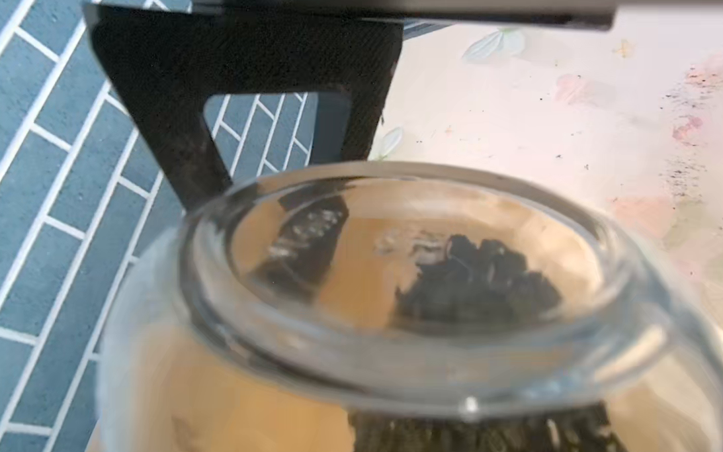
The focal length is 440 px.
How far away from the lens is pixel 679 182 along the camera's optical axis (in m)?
0.410

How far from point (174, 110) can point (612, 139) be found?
48.5cm

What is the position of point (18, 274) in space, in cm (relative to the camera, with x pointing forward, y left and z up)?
(36.3, 27.5, -3.6)

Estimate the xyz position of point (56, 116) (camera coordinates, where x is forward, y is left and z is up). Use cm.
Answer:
(39.0, 26.4, 8.9)

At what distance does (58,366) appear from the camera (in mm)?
383

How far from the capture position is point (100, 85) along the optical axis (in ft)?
1.380

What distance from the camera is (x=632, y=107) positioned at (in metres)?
0.464

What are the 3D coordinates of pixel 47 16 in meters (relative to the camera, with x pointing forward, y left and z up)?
(0.389, 0.272, 0.170)

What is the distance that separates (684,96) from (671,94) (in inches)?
0.48

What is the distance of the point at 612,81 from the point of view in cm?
48.8

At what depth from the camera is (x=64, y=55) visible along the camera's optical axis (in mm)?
398

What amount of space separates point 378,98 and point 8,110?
1.287 feet

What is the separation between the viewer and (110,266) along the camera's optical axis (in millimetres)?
424

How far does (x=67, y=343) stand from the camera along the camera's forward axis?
15.32 inches

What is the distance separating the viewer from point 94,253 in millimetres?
413
